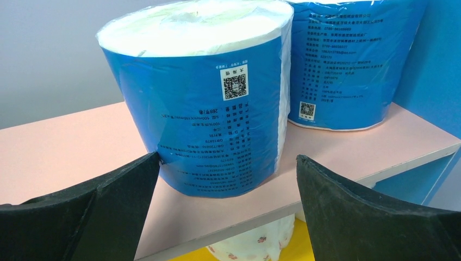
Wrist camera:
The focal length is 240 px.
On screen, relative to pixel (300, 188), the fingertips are higher.
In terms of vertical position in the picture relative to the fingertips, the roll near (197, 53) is further up.
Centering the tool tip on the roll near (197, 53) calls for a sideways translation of 1 cm to the left.
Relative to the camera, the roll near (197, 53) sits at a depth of 9 cm.
